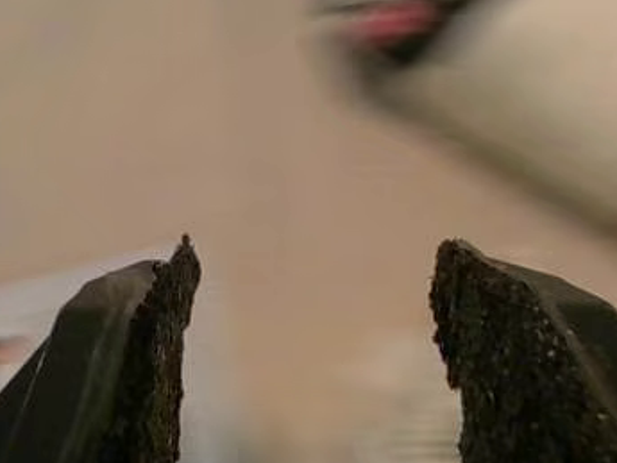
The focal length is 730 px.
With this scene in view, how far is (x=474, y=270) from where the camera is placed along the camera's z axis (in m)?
0.099

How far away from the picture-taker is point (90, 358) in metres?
0.069

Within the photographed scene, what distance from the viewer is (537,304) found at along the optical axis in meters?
0.081

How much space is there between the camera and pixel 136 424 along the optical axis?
7.2 cm

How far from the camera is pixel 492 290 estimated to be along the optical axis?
0.303ft

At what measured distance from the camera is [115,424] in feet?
0.218

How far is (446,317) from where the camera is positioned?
0.365 ft
